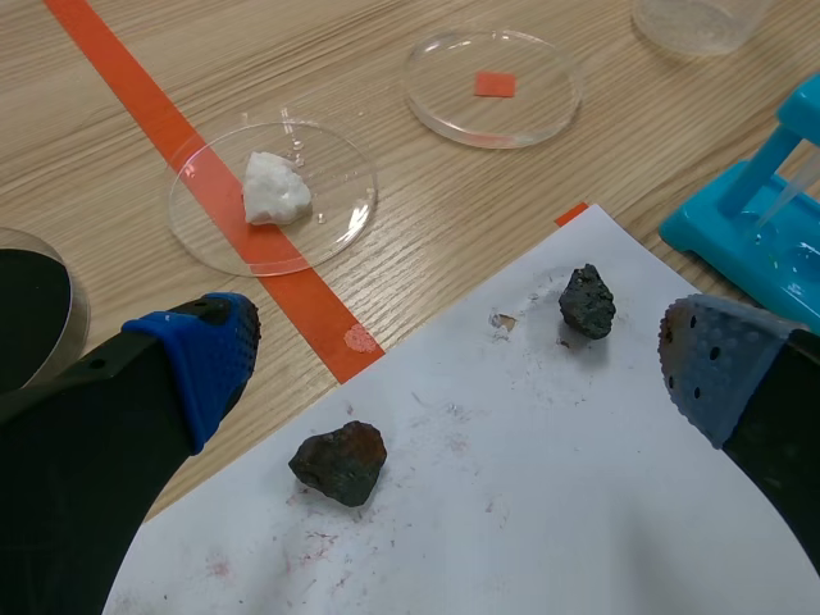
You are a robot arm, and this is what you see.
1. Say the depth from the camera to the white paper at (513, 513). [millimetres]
158 millimetres or so.
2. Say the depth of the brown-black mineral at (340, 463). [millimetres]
148 millimetres or so.
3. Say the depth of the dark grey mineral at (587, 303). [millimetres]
178 millimetres or so.
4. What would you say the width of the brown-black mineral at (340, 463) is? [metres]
About 0.025 metres.
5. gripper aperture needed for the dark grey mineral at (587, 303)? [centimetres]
Approximately 1.8 centimetres.
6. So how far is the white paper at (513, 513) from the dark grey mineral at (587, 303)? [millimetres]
They're about 76 millimetres apart.
